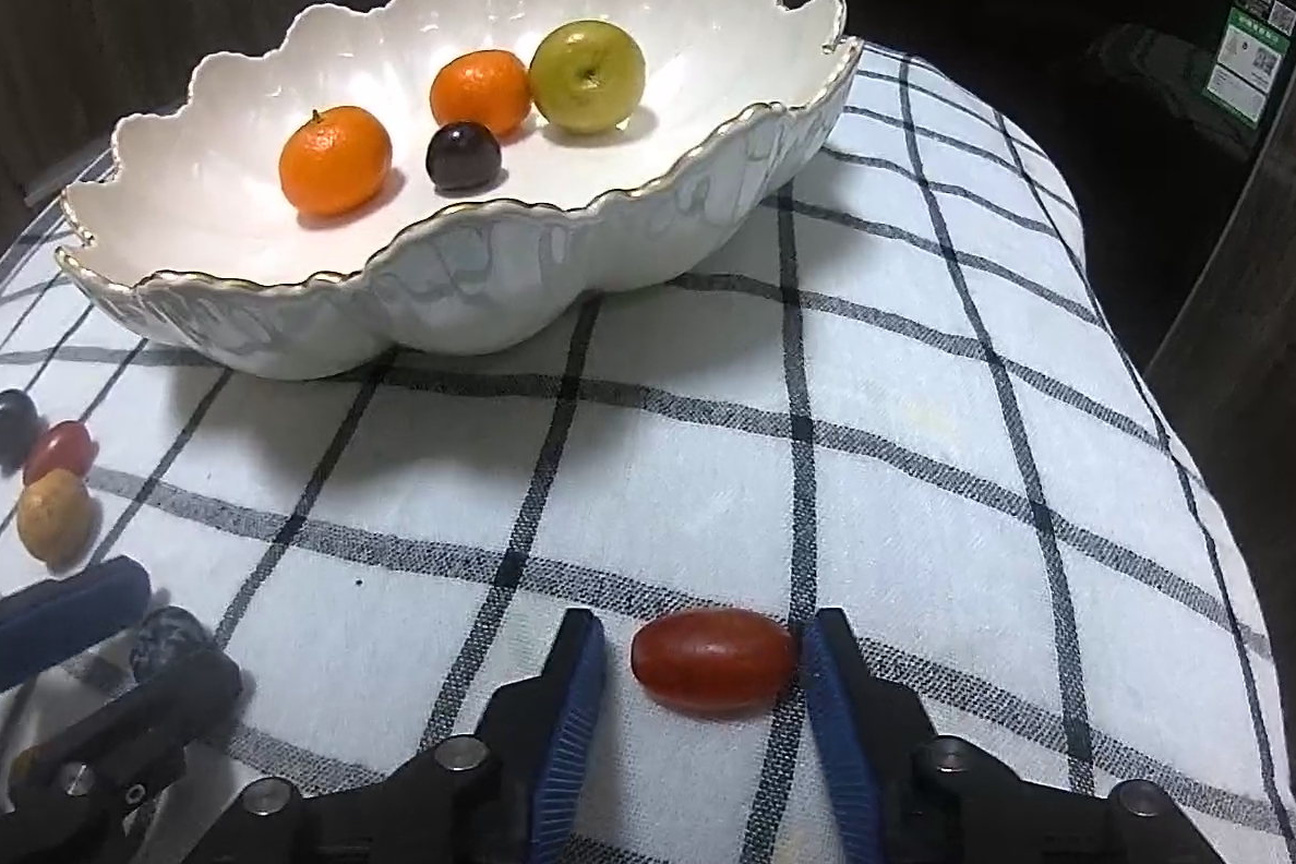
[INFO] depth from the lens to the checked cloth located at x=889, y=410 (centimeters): 16.3
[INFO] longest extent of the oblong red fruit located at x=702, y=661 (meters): 0.029
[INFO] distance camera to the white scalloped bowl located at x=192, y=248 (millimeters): 185
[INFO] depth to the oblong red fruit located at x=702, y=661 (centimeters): 11.2
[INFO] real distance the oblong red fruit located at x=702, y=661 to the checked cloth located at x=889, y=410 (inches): 3.3
